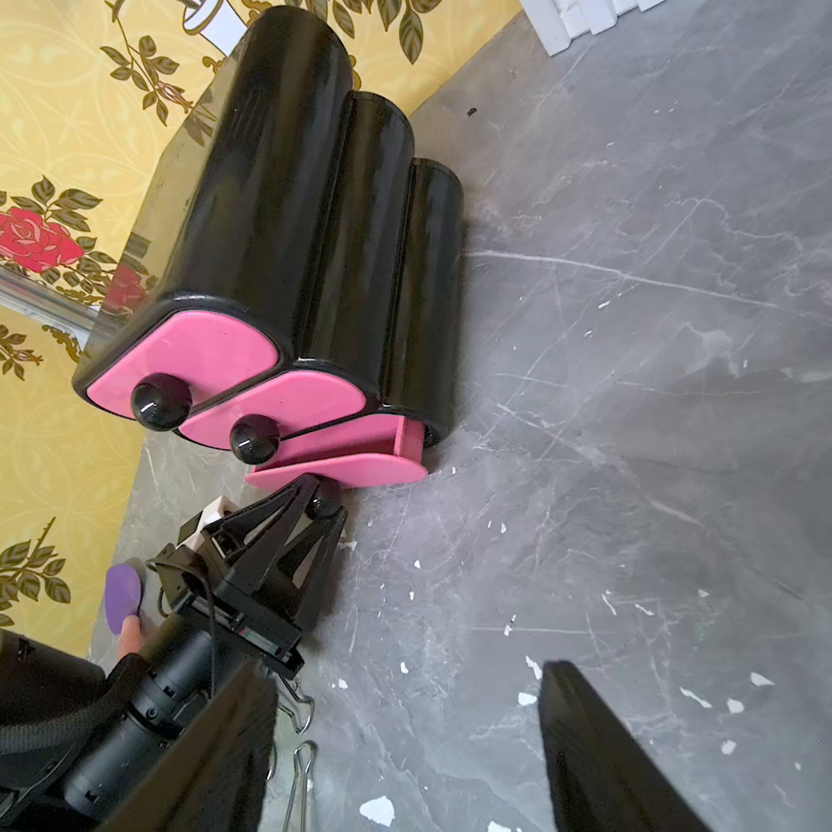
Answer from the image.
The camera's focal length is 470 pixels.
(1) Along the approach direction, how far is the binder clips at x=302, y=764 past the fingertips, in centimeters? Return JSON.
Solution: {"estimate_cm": 11.4}
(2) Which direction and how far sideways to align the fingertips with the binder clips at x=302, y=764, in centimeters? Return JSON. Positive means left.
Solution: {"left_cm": 6.2}
